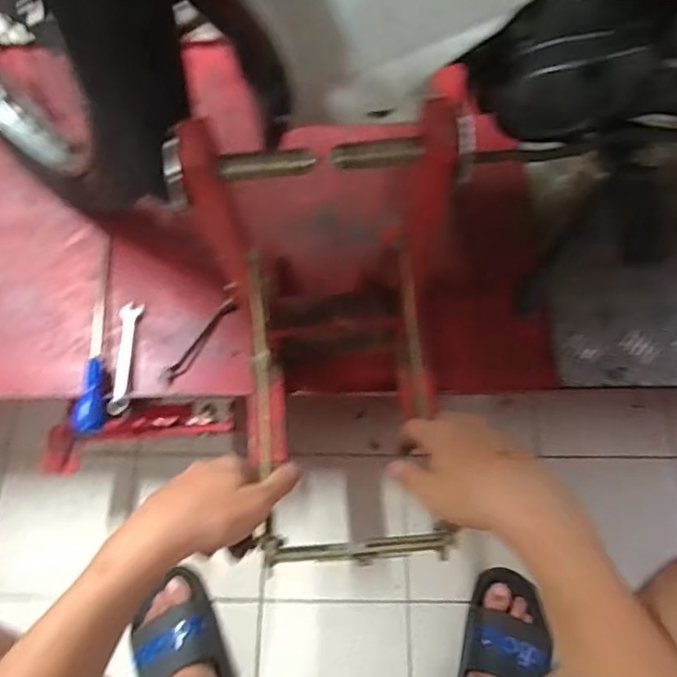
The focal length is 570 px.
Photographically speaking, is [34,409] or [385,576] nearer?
[385,576]

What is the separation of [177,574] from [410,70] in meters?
0.670

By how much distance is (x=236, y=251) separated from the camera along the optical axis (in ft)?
1.551

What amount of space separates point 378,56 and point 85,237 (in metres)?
0.488

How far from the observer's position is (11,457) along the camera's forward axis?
2.781 feet

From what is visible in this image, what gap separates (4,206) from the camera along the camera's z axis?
815mm

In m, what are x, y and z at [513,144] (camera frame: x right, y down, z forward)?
(0.180, -0.200, 0.588)

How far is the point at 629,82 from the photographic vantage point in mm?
501

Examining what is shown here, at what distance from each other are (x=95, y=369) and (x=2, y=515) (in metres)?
0.315

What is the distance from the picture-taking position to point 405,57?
1.613ft

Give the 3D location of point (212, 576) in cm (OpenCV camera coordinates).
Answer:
(-17.2, 32.7, 78.0)

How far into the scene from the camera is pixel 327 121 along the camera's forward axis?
0.580m

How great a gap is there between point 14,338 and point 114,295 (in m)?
0.131

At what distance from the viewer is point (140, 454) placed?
856mm

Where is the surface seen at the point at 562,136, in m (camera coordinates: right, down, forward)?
(0.219, -0.196, 0.556)

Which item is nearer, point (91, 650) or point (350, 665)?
point (91, 650)

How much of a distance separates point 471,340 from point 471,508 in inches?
14.88

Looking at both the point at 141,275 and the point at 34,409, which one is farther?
the point at 34,409

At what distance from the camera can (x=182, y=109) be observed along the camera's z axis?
1.717 feet

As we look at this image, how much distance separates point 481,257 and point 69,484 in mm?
669

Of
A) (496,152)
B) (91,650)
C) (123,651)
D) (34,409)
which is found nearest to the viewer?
(91,650)

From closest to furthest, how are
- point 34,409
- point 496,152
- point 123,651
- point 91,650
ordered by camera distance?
point 91,650, point 496,152, point 123,651, point 34,409

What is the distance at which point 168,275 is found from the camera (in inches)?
30.37
